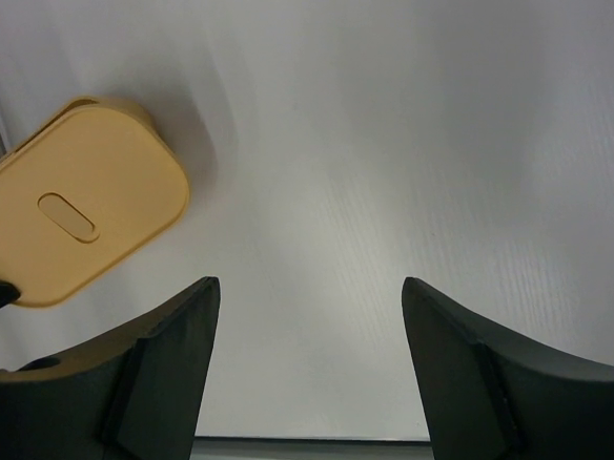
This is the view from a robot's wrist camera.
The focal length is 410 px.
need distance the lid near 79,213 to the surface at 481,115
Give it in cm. 28.3cm
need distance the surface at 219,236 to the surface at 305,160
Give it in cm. 10.7cm
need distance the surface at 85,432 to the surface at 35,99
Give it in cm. 43.1cm
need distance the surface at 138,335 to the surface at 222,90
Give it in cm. 26.2cm
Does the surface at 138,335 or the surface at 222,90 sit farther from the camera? the surface at 222,90
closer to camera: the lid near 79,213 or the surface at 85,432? the surface at 85,432
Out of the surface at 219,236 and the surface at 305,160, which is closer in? the surface at 305,160
